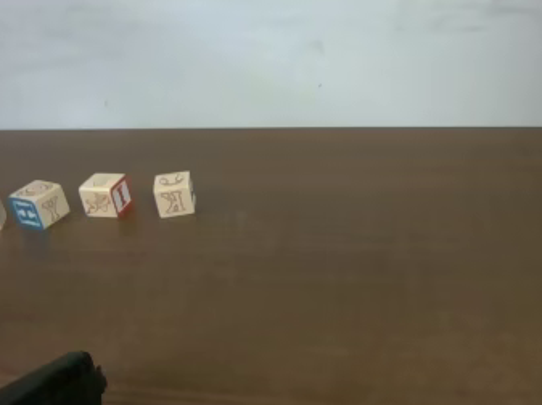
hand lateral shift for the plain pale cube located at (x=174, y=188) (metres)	left by 0.152
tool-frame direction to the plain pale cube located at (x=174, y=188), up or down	down
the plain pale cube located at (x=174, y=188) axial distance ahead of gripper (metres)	0.341
